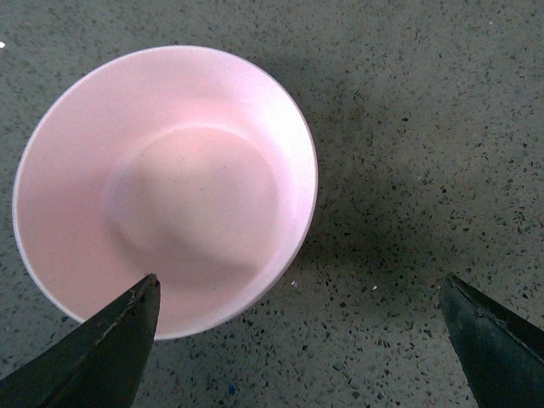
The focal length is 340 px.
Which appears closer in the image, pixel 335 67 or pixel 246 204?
pixel 246 204

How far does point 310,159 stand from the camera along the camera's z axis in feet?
0.434

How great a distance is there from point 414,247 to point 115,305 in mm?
132

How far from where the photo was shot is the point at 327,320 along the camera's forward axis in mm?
153

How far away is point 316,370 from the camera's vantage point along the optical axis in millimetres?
146

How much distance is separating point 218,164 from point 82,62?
107 millimetres

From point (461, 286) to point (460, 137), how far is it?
0.111 metres

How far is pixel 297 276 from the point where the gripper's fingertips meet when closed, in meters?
0.060

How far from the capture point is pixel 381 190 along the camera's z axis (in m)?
0.169

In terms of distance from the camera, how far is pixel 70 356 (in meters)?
0.067

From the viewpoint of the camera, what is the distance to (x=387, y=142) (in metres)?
0.174

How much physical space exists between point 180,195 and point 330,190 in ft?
0.246

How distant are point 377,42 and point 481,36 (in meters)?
0.059

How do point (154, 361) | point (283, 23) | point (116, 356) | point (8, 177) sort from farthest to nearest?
1. point (283, 23)
2. point (8, 177)
3. point (154, 361)
4. point (116, 356)

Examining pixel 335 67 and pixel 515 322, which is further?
pixel 335 67

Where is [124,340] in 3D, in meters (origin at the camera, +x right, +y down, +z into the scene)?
(-0.035, 0.031, 0.079)

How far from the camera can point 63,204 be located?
5.93 inches

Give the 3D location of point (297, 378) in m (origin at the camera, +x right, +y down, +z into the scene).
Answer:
(0.011, 0.074, 0.146)

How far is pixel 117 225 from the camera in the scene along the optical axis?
0.544ft

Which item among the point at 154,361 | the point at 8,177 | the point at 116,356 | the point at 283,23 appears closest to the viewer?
the point at 116,356

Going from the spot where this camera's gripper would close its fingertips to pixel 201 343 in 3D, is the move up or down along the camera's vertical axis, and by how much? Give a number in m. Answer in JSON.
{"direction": "down", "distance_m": 0.039}

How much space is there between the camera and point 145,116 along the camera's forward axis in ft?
0.557

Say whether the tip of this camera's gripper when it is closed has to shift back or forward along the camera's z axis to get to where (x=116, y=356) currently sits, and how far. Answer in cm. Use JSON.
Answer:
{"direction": "back", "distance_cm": 2.4}

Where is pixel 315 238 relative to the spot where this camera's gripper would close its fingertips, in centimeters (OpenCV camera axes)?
(1.3, -0.8, 6.3)

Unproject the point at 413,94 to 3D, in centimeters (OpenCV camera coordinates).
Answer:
(7.6, -6.1, 18.1)

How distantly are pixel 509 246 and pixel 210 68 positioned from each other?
163 mm

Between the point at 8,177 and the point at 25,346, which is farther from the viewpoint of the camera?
the point at 8,177
